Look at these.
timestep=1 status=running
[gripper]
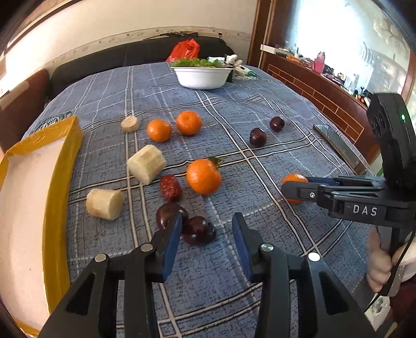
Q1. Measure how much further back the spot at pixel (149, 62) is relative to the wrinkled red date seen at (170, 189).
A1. 92.3cm

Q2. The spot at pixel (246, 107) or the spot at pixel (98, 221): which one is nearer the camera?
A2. The spot at pixel (98, 221)

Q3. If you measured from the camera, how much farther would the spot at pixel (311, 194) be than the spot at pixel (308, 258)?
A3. 6.9cm

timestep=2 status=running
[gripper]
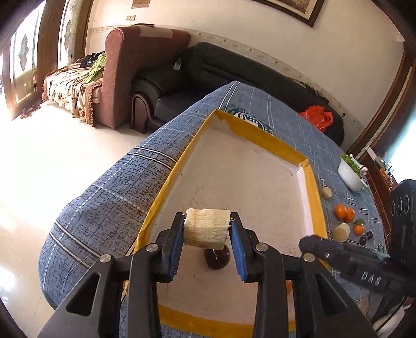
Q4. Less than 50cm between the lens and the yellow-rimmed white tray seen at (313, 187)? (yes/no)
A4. Yes

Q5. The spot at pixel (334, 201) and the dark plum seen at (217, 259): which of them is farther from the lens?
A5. The spot at pixel (334, 201)

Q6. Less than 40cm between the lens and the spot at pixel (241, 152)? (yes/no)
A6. Yes

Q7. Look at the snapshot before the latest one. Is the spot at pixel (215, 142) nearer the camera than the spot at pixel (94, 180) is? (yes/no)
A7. No

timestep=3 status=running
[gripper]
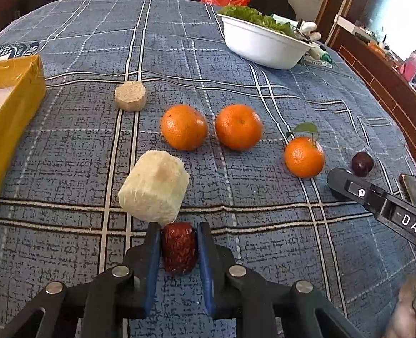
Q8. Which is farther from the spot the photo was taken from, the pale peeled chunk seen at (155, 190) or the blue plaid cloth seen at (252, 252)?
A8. The blue plaid cloth

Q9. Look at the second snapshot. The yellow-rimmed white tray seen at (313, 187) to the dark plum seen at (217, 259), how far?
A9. 22.7cm

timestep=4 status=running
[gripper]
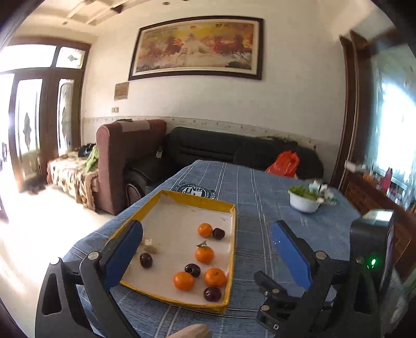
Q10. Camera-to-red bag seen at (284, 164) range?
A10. 122.4cm

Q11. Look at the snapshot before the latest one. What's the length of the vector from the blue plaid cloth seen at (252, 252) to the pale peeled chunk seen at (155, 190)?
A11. 7.6cm

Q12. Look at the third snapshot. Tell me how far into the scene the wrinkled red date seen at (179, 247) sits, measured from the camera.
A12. 10.8cm

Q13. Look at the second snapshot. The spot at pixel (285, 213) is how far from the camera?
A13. 23.2cm

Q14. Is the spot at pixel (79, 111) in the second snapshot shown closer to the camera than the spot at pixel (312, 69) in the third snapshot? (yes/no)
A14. No

